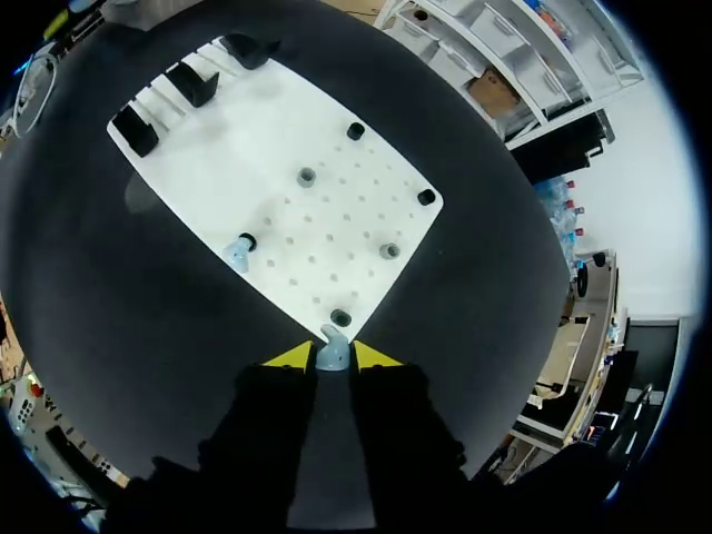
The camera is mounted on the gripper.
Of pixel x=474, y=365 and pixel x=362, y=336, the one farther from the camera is pixel x=474, y=365.
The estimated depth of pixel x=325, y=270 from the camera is 16 centimetres.
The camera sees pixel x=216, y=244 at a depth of 14 centimetres.
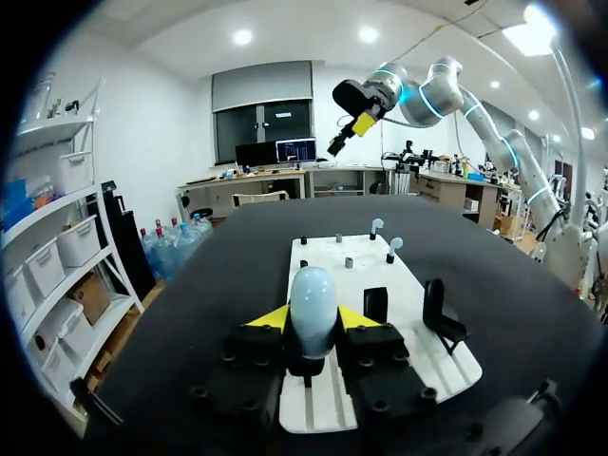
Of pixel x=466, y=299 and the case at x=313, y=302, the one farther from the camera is pixel x=466, y=299.
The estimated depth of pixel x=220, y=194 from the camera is 273 centimetres.
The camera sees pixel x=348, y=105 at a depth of 36 centimetres.
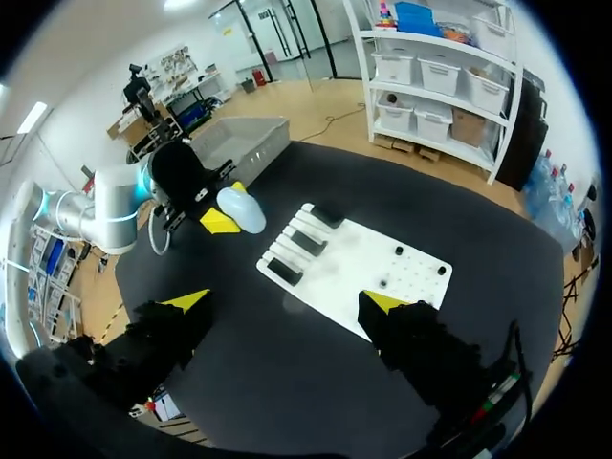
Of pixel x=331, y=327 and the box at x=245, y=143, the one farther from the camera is the box at x=245, y=143.
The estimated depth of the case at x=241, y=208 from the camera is 18 centimetres.
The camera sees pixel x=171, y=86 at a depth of 237 centimetres.
